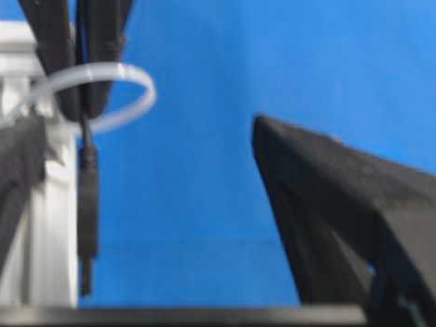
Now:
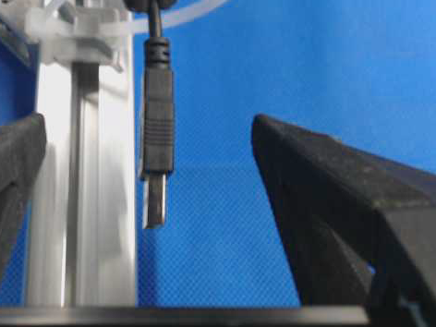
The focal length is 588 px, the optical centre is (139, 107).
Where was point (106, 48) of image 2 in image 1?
[52, 147]
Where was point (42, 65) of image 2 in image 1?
hidden
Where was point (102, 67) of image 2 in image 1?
[48, 163]
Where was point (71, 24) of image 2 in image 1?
hidden
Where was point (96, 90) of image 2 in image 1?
[44, 182]
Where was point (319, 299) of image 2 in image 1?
on the gripper
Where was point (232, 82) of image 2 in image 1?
[161, 167]
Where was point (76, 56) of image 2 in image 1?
hidden
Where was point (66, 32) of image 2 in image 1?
hidden
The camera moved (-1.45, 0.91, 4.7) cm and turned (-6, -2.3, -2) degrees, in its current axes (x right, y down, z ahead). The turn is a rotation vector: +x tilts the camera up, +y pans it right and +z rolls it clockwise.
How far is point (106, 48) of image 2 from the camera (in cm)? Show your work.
In image 1: (52, 147)
Lens distortion: small
With the camera's turn undone = (52, 147) rotated by (6, 2.3, 2) degrees = (76, 83)
Shift in y = 83 - 48 = 35 px
Pixels from centre = 83 - 107 = -24 px
Depth = (focal length * move down - pixels from centre * move ahead) / shift = (588 * 0.91 - (-24) * 4.7) / 35 = (535.08 - (-112.8)) / 35 = 647.88 / 35 = 18.5 cm
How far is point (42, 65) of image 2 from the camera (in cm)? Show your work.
In image 1: hidden, so can't triangulate
Estimated depth ≈ 18.0 cm
